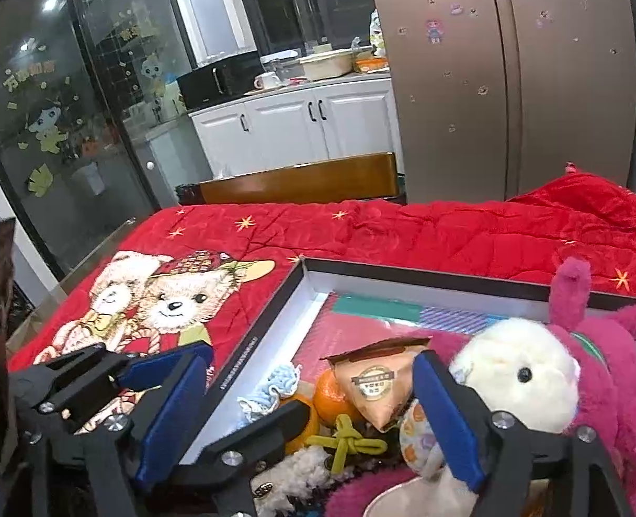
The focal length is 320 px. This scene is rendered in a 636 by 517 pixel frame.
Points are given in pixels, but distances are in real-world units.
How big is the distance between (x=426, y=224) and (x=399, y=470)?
261 mm

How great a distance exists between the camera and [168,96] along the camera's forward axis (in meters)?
1.769

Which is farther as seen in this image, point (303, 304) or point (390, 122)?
point (390, 122)

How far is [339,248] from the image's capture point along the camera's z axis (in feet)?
1.093

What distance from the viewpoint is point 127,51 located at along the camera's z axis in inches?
54.82

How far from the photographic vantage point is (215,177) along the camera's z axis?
6.777 feet

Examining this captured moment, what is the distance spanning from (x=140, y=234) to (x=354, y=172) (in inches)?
14.58

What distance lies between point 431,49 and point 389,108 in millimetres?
560

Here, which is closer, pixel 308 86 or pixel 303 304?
pixel 303 304

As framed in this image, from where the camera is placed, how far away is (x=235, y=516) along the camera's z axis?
0.211ft

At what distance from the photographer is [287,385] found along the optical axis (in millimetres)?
164

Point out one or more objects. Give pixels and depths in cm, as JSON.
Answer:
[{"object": "glossy orange paper snack packet", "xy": [379, 384], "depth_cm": 14.5}]

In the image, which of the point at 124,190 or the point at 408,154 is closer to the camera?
the point at 408,154

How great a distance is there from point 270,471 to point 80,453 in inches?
4.21

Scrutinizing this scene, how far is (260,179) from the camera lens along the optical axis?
58.4 centimetres

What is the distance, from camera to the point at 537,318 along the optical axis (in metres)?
0.198

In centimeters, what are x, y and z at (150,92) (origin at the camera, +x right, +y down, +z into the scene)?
(-104.3, -105.7, 163.4)

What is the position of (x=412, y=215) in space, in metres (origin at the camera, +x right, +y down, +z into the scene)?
(0.107, -0.049, 0.350)
